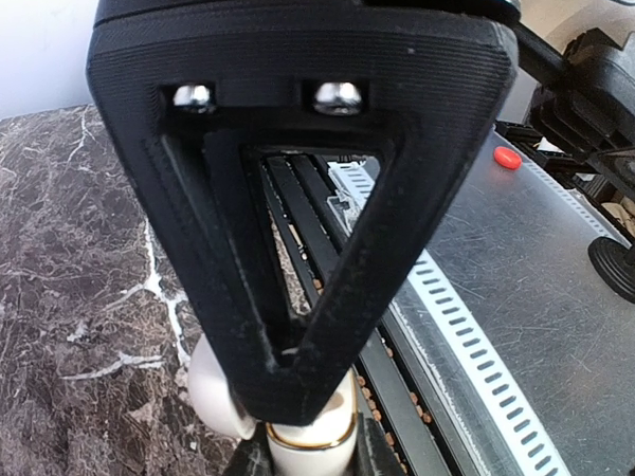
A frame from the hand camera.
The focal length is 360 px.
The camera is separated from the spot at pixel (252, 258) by 0.072m.
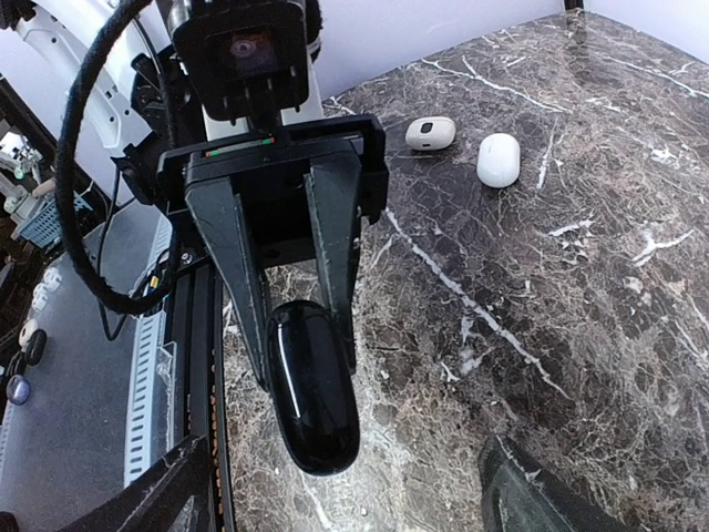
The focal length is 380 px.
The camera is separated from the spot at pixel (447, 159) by 0.371m.
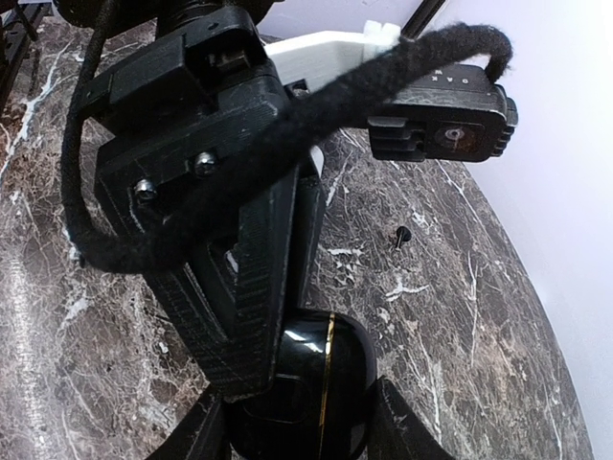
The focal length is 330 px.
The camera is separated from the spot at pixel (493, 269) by 0.425m.
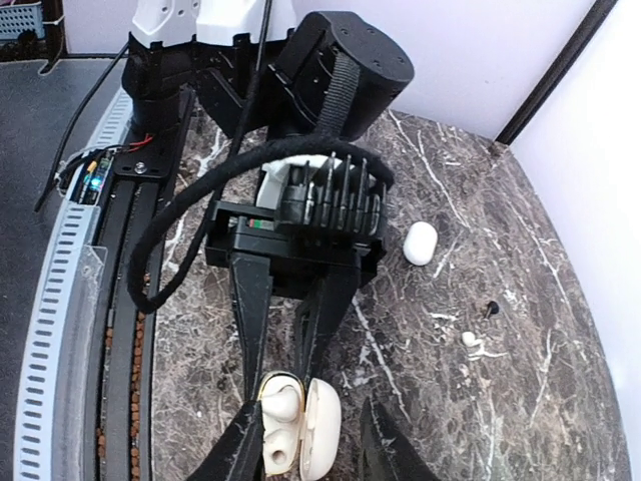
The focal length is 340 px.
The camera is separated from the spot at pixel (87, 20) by 0.430m.
